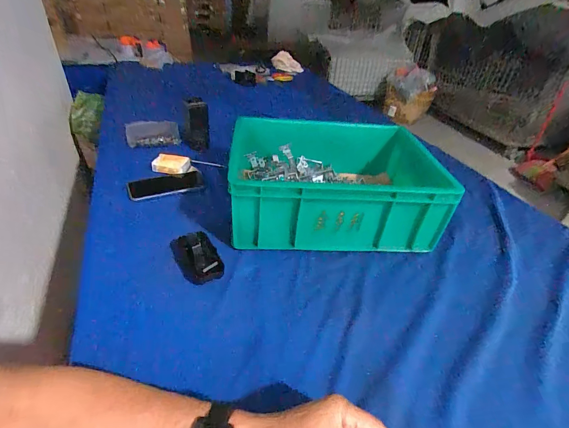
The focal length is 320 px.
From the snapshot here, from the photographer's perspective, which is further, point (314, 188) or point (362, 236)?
point (362, 236)

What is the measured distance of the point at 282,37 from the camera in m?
1.019

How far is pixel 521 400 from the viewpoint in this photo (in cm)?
43.2

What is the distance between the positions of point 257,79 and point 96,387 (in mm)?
1477

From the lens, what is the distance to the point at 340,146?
0.797 metres

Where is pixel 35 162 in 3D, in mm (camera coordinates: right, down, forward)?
(-900, -185, 1156)

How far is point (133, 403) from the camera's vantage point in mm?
312

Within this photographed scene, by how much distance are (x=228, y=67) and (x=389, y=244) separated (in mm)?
1156

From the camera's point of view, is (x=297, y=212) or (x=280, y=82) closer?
(x=297, y=212)

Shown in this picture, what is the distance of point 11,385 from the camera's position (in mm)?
286

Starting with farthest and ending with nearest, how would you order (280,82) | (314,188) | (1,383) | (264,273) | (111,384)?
(280,82) → (264,273) → (314,188) → (111,384) → (1,383)

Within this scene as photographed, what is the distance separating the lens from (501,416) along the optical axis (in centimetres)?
42.0

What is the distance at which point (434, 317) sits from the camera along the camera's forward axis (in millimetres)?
528

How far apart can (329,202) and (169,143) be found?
1.851 feet

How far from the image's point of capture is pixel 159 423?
0.302m

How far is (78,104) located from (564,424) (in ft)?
5.387

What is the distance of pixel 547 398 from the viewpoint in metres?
0.435

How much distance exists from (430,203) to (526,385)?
0.956 feet

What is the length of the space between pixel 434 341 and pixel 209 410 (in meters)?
0.355

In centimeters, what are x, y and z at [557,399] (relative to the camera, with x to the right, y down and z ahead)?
(37.0, 25.1, 43.4)

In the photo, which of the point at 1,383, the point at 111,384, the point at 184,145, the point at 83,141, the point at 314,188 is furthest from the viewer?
the point at 83,141

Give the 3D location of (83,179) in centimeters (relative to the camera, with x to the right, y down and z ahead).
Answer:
(-81.7, -14.1, 130.4)
